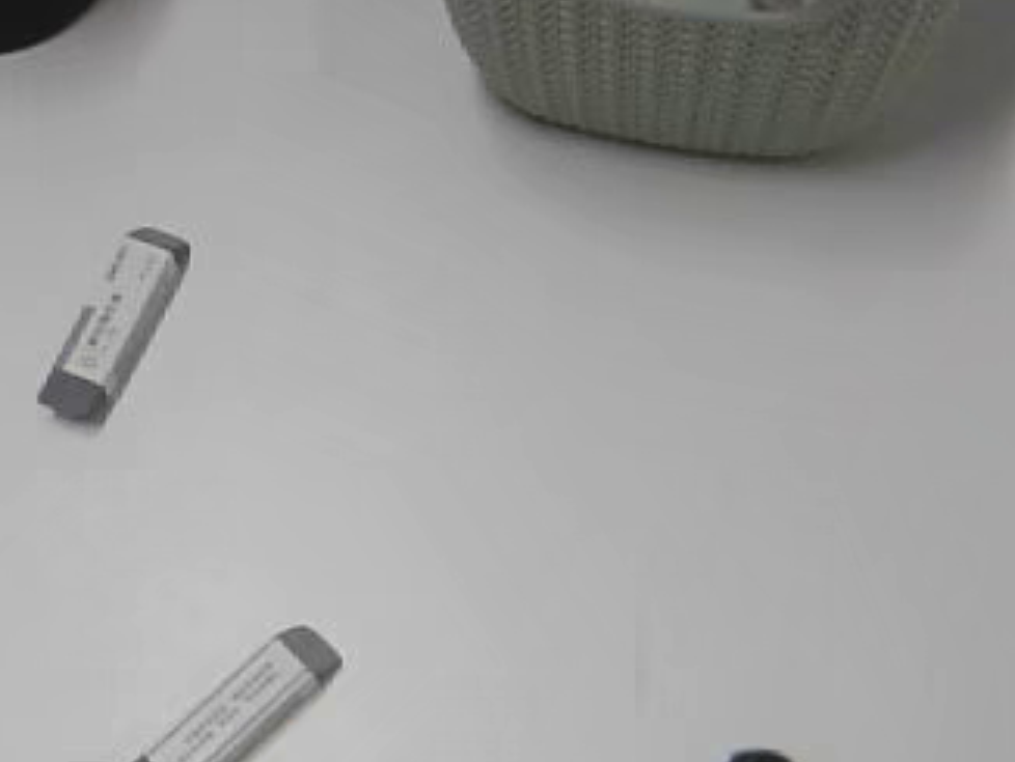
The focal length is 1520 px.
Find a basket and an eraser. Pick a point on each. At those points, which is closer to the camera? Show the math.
Basket: at (611, 4), depth ≈ 37.0 cm
Eraser: at (107, 340), depth ≈ 41.9 cm
Compare the depths: 37.0 < 41.9
Closer: basket
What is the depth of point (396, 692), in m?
0.391
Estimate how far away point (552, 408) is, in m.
0.415
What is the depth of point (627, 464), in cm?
40.8
